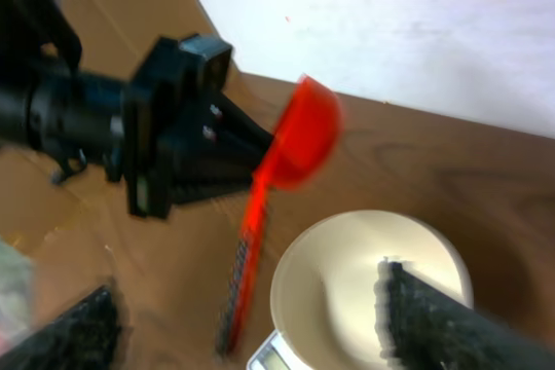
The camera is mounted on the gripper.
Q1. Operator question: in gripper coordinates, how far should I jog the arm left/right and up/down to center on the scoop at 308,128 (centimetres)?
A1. 3.3 right; 2.8 up

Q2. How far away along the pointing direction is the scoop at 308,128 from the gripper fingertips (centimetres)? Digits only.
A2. 8.7

